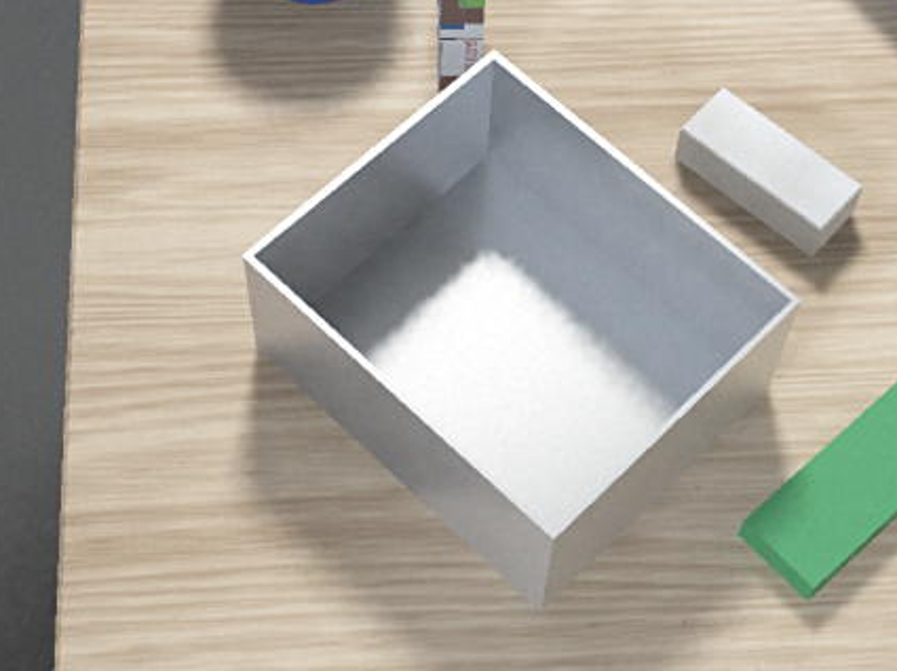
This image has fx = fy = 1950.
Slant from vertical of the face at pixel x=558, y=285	90 degrees
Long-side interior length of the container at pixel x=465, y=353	135 millimeters
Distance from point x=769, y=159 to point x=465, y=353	133 millimeters
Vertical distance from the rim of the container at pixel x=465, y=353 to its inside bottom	62 millimeters
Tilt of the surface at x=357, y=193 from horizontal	90 degrees
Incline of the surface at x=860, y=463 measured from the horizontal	0 degrees
